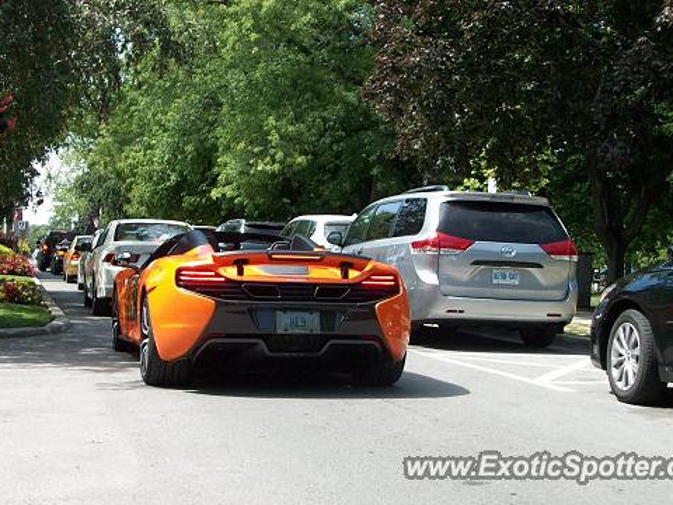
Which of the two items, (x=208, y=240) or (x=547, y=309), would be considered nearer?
(x=208, y=240)

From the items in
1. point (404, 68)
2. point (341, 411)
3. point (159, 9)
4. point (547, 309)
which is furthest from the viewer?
point (404, 68)

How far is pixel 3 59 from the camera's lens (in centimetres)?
1356

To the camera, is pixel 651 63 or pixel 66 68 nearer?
pixel 66 68

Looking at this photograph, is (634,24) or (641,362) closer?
(641,362)

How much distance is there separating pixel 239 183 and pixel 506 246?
75.7 feet

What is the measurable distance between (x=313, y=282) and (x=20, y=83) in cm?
710

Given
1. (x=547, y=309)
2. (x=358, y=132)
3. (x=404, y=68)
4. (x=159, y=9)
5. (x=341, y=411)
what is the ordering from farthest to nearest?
(x=358, y=132)
(x=404, y=68)
(x=159, y=9)
(x=547, y=309)
(x=341, y=411)

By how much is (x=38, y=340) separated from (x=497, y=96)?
9459 millimetres

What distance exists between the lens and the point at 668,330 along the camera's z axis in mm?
8205

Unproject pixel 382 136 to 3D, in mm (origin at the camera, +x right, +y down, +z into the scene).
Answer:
(1386, -3525, 32861)

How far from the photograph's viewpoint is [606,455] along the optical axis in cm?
663

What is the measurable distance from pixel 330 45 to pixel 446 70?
49.1 ft

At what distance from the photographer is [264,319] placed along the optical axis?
8406 millimetres

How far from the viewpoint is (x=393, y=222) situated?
14110 millimetres

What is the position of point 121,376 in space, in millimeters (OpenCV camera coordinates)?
(-2008, 1158, 9968)

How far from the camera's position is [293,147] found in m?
32.7

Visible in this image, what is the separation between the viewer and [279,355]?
8.49 m

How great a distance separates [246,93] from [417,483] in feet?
96.4

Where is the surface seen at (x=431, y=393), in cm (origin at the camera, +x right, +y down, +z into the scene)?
(80, 119, 911)

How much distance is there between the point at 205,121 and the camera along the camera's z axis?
39062mm

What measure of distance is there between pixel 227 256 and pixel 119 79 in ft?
27.0

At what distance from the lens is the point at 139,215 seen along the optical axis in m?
49.6
